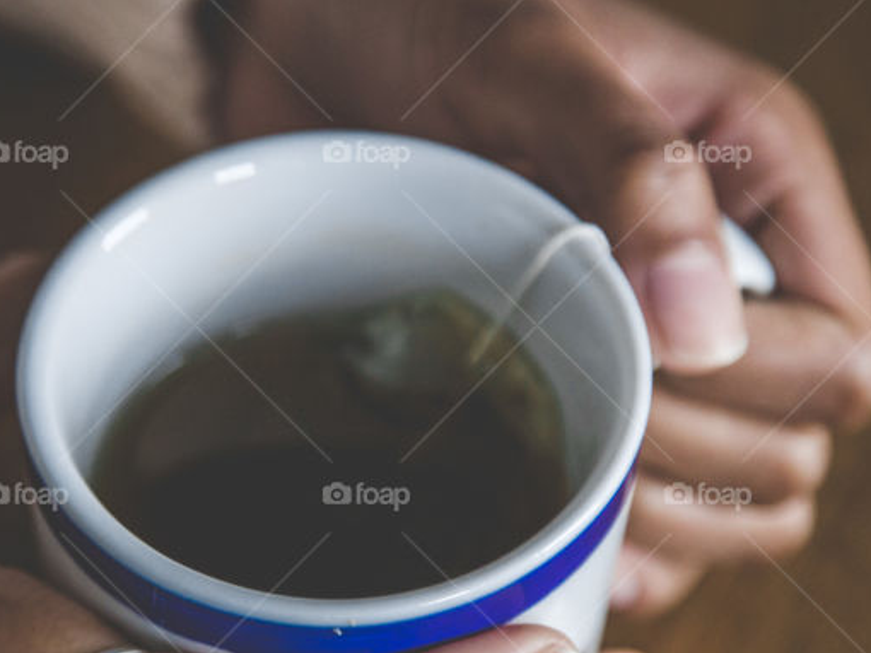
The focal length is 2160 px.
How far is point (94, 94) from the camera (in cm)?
43.5
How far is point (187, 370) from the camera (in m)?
0.334
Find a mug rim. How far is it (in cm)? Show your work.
Position in the image: (277, 607)
Edges: (16, 397), (625, 494)
Apparent span = √((625 − 16)² + (494 − 397)²) = 617 px
Physical span ≈ 7.8 cm
Distance = focal length × physical span ÷ apparent span = 2160 × 7.8 ÷ 617 = 27.3 cm
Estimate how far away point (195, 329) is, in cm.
32.9
